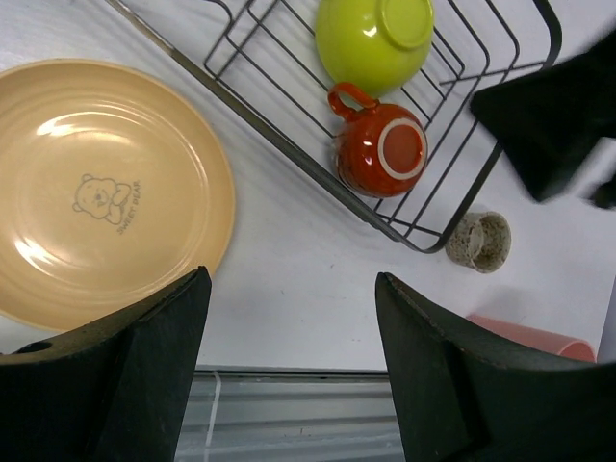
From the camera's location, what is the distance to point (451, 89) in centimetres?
43.6

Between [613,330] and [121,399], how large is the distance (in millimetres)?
838

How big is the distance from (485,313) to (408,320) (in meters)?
0.46

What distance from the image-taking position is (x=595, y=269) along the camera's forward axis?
60.2 cm

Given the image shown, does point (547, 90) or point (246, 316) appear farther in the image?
point (246, 316)

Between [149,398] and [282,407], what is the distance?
0.32 meters

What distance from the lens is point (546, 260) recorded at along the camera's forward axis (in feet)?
1.79

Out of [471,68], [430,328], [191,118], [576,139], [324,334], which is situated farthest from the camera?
[471,68]

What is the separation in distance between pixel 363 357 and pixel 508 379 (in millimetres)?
391

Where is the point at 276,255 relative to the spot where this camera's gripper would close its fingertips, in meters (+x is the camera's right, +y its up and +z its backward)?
(-0.023, -0.004, -0.216)

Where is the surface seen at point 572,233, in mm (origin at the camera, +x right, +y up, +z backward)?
(403, 0, -565)

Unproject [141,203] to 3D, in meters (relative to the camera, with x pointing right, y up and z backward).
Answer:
(-0.134, 0.024, -0.305)

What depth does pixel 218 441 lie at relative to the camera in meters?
0.36

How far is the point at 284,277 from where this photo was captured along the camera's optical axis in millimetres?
372

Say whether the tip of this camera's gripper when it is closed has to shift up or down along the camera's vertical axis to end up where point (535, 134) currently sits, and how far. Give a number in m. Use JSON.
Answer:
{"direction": "up", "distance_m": 0.067}

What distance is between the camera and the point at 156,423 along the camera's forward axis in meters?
0.10

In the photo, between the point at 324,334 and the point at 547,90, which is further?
the point at 324,334

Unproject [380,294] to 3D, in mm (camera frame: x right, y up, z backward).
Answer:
(28, -23, -140)

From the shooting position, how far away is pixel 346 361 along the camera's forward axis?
1.358 feet

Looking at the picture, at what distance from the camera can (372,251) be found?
41.2cm

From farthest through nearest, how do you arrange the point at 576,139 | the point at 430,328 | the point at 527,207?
the point at 527,207 > the point at 576,139 > the point at 430,328

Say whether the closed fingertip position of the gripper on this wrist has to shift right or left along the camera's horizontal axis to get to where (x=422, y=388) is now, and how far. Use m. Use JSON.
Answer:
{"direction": "right", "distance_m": 0.034}

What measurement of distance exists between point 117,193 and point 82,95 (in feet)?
0.25

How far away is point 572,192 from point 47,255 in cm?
65.4

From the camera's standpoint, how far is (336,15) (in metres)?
0.31

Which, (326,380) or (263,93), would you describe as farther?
(326,380)

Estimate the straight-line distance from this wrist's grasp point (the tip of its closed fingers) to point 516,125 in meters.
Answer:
0.14
